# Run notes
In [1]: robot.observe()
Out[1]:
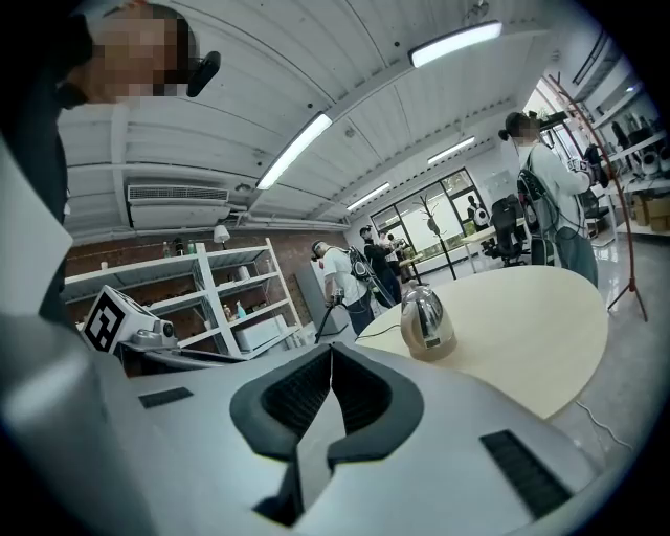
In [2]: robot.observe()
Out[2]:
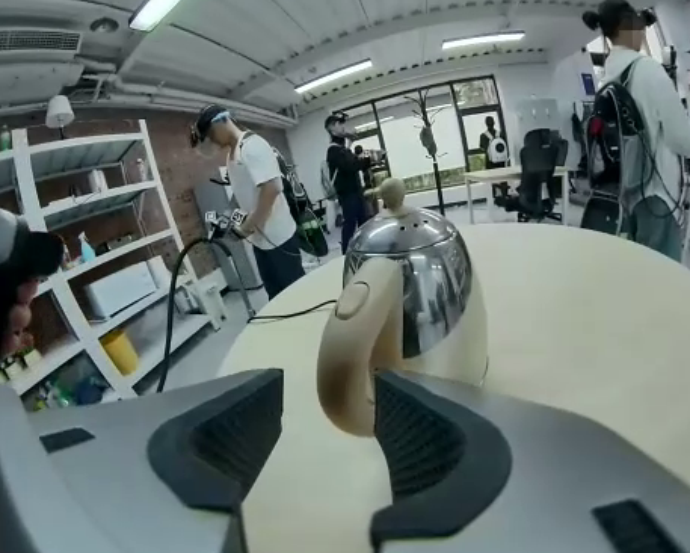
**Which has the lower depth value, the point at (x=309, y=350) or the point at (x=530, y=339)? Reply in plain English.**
That would be the point at (x=530, y=339).

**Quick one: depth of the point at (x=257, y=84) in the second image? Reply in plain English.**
Around 2.66 m.

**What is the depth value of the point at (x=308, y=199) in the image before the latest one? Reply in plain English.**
I'd estimate 3.55 m.

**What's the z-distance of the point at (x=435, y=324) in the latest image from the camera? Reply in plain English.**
0.17 m or so.

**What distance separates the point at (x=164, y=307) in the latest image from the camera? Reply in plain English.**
Estimated at 2.06 m.

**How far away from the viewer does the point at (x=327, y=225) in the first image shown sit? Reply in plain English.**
Depth: 4.59 m.

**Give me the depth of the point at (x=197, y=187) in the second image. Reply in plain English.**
Roughly 2.41 m from the viewpoint.

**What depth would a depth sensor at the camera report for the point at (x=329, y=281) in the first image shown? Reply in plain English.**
1.70 m.

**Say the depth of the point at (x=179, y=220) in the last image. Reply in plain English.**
About 2.31 m.

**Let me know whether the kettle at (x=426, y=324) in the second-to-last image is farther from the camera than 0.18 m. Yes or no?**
yes

